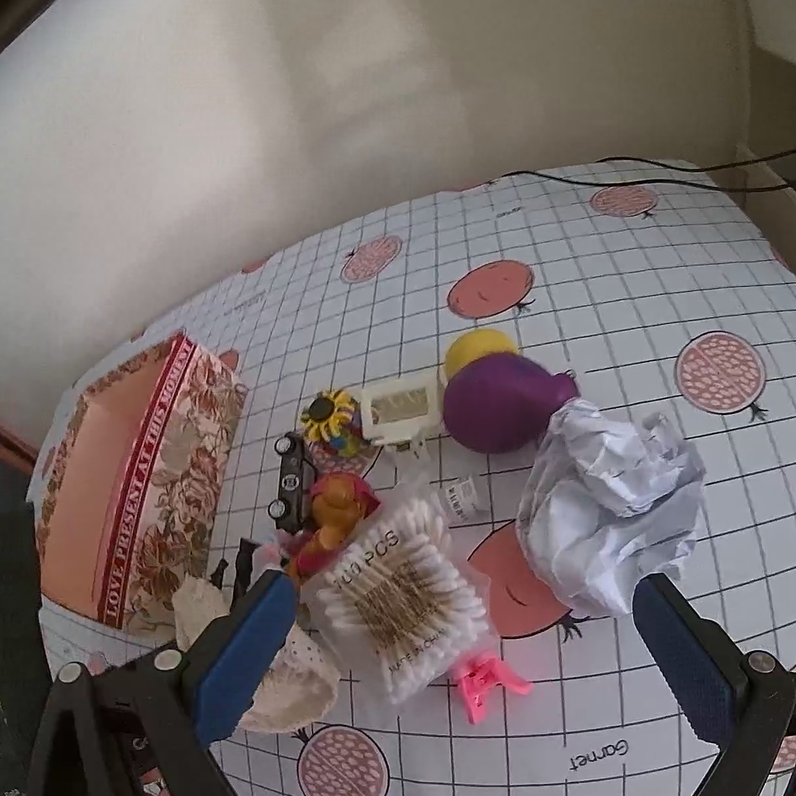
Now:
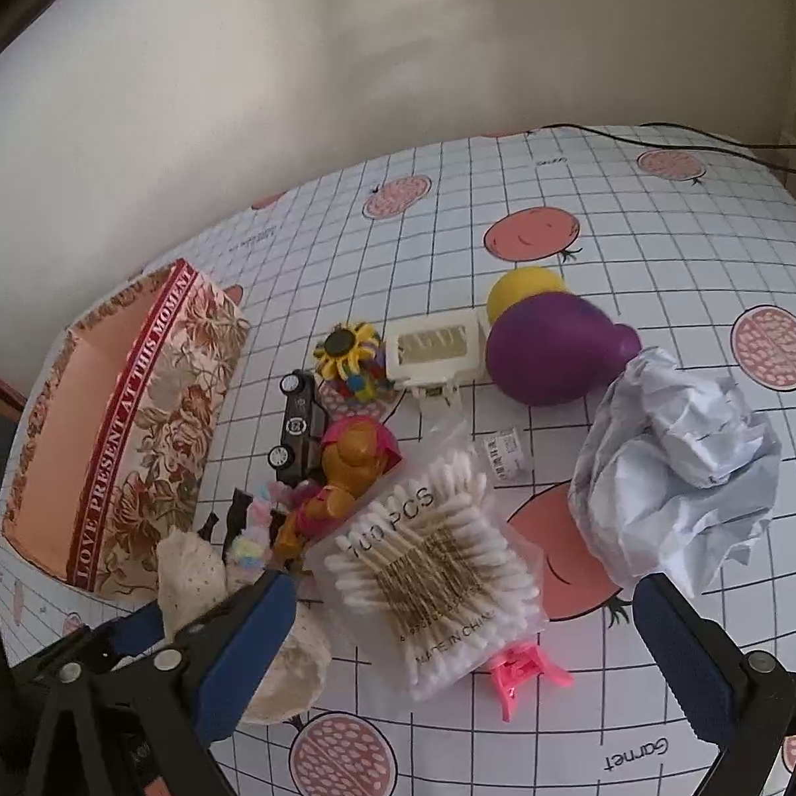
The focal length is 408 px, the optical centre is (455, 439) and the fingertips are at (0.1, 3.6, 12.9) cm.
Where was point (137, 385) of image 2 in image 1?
[151, 449]
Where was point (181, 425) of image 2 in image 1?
[191, 482]
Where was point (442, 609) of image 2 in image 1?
[408, 627]
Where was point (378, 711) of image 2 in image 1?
[371, 722]
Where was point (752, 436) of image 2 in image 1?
[669, 468]
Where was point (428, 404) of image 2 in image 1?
[401, 457]
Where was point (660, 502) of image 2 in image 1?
[591, 531]
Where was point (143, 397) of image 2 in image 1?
[156, 460]
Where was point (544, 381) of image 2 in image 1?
[493, 432]
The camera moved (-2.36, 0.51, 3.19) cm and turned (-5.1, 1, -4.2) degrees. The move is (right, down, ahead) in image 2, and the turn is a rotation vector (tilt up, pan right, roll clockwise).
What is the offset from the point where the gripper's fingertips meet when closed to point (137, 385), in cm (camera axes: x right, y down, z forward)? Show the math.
In image 1: (151, 449)
Lens distortion: too large to triangulate
Depth ≈ 19.5 cm
Right of the camera ≈ -19.8 cm
Down from the camera ≈ -3.4 cm
Offset = (right, down, depth) − fingertips = (-19.8, -3.4, 19.5) − (0.1, 3.6, 12.9) = (-19.9, -7.0, 6.6) cm
Between the fingers? no
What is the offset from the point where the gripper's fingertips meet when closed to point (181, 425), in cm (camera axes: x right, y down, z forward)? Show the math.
In image 1: (191, 482)
Lens distortion: too large to triangulate
Depth ≈ 23.1 cm
Right of the camera ≈ -18.6 cm
Down from the camera ≈ -0.9 cm
Offset = (right, down, depth) − fingertips = (-18.6, -0.9, 23.1) − (0.1, 3.6, 12.9) = (-18.7, -4.5, 10.2) cm
Between the fingers? no
